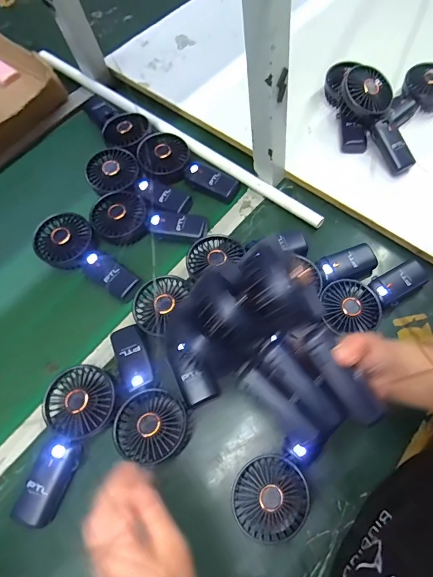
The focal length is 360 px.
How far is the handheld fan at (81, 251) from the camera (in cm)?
55.8
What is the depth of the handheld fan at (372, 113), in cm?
60.7
